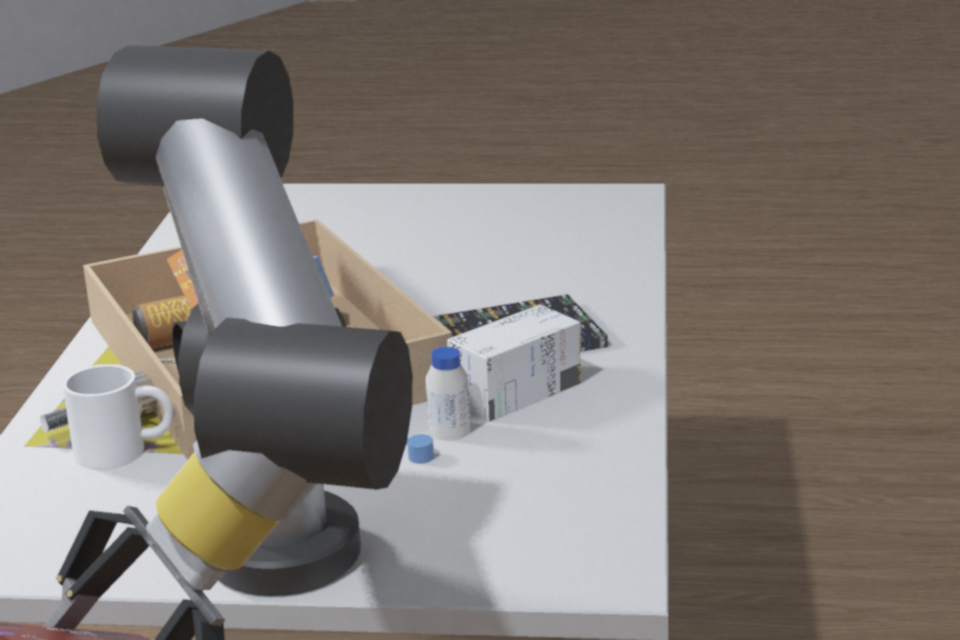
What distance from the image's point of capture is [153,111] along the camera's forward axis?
4.027ft

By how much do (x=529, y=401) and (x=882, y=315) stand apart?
1.902m

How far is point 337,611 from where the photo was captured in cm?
145.6

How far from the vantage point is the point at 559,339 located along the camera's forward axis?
1785 millimetres

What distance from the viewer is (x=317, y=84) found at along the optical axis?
17.251 feet

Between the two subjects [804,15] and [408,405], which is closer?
[408,405]

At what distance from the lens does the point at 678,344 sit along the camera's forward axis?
341.5cm

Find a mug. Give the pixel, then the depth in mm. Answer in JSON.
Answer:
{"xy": [109, 415], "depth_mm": 1669}

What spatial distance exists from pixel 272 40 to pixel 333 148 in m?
1.256

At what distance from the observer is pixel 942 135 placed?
457.7cm

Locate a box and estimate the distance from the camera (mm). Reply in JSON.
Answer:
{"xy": [519, 360], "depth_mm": 1755}

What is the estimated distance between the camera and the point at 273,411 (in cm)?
106.5

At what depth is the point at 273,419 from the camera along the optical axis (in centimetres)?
106.6

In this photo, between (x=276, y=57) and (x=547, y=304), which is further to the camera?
(x=547, y=304)

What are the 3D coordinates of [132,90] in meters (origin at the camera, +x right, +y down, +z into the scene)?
(-0.257, -0.170, 1.234)

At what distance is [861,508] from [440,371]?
1.326 metres

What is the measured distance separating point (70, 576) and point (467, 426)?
0.627 m

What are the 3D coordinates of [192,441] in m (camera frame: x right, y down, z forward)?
(-0.292, 0.123, 1.692)

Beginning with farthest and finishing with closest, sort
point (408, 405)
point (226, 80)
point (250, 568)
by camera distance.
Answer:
point (250, 568), point (226, 80), point (408, 405)
